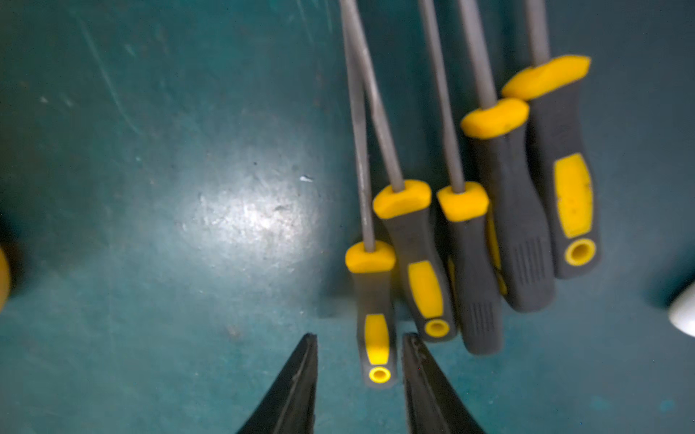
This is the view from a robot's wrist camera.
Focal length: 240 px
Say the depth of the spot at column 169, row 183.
About 0.084 metres.

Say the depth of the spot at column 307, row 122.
About 0.075 metres.

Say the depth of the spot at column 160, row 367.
About 0.123 metres.

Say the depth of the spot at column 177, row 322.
About 0.110 metres.

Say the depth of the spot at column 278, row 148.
About 0.079 metres.

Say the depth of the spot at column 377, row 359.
About 0.090 metres.

